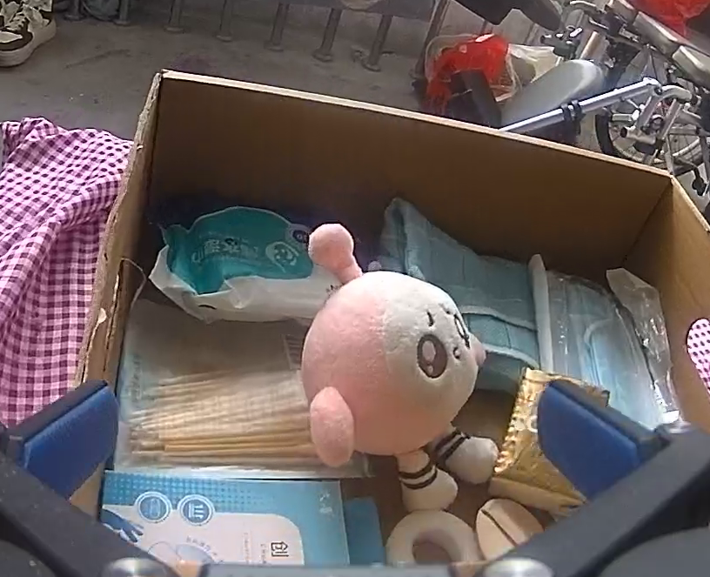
Query: Depth to the blue-and-white carton seen at (227, 517), please. Report lengths in centimetres.
Result: 27.2cm
Query: From this vantage point, how far off is the surface at (349, 55)? Report lengths in centimetres.
Result: 182.0cm
Query: Please tell me the depth of the surface at (318, 359) as seen from the camera. Report lengths in centimetres.
Result: 29.9cm
Query: The blue-and-white carton seen at (227, 517) from the pink checked cloth seen at (18, 269), distance? Report lengths in centimetres.
Result: 17.4cm
Query: Is the surface at (45, 77) nearer the camera than the pink checked cloth seen at (18, 269), or is it the reverse?
Result: the pink checked cloth seen at (18, 269)
Query: How much distance separates the camera from the white tape roll seen at (423, 534)? Report lengths in centimetres.
Result: 30.1cm
Query: Say which is nearer to the lens: the surface at (39, 130) or the surface at (100, 408).
Result: the surface at (100, 408)
Query: At what distance from the camera does the surface at (315, 489) appear? Report lengths in centimetres.
Result: 29.3cm
